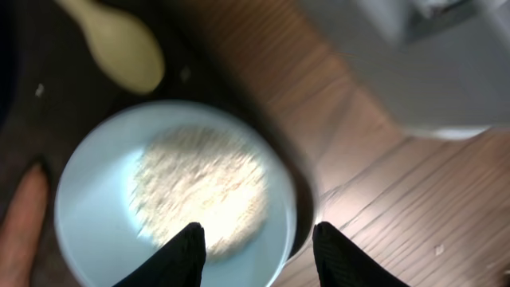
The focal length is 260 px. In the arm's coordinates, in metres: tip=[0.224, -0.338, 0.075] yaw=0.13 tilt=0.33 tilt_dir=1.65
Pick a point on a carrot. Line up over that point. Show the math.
Carrot: at (20, 231)
Where the gripper would land: (253, 181)
Offset right in the picture ~ -0.154 m
Offset up in the picture ~ -0.035 m
Picture right, in the arm's axes = (cos(yaw), sin(yaw)) = (cos(0.13), sin(0.13)) = (0.992, 0.130)
Picture up, in the arm's axes = (-sin(yaw), cos(yaw)) = (-0.130, 0.992)
Move = offset right * picture right + offset up * picture up = -0.154 * (0.992, 0.130) + (-0.035) * (-0.130, 0.992) = (-0.148, -0.055) m
Target = tip + move = (0.224, -0.338) + (-0.148, -0.055) = (0.076, -0.393) m
Length of the move = sqrt((-0.148)**2 + (-0.055)**2) = 0.158 m
Lined up to begin with (within 0.02 m)? 0.158 >= 0.02, so no
